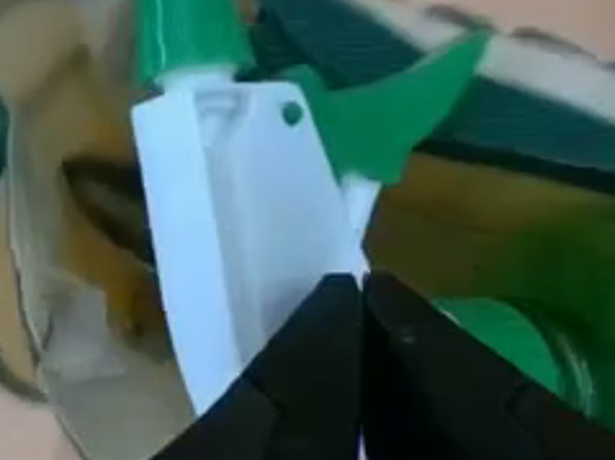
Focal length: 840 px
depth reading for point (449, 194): 6.5 in
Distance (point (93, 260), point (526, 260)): 3.3 in
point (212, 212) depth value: 4.6 in
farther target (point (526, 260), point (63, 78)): point (526, 260)
